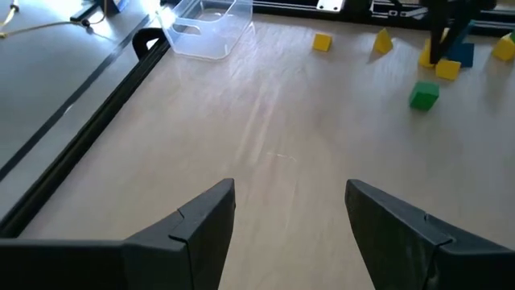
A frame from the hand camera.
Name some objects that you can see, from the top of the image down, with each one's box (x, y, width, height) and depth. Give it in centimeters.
1. clear plastic container: [157, 0, 96, 60]; 45.4 cm
2. yellow triangular block: [373, 28, 20, 26]; 48.1 cm
3. yellow cube: [313, 33, 19, 19]; 49.4 cm
4. green cube: [410, 81, 29, 30]; 38.7 cm

